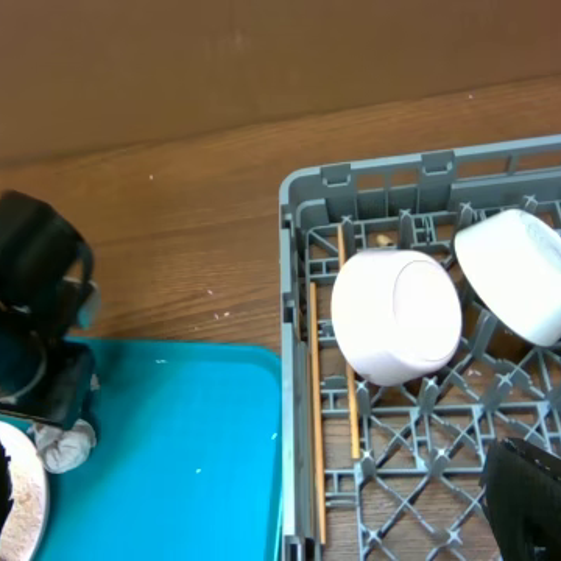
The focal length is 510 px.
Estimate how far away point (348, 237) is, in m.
0.512
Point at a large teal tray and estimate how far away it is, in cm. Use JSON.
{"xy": [173, 493], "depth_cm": 47.6}
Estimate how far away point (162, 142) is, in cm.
72.4
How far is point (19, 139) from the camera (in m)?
0.737
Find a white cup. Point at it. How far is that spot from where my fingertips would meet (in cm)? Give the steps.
Where the fingertips would meet: at (245, 463), depth ≈ 9.5 cm
White cup: at (395, 298), depth ≈ 38.7 cm
Forward = object depth − fingertip depth = 38.7 − 9.5 = 29.2 cm
Right of the fingertips ≈ 11.4 cm
Down from the fingertips ≈ -1.9 cm
Total distance = √(forward² + right² + down²) = √(29.2² + 11.4² + (-1.9)²) = 31.4 cm
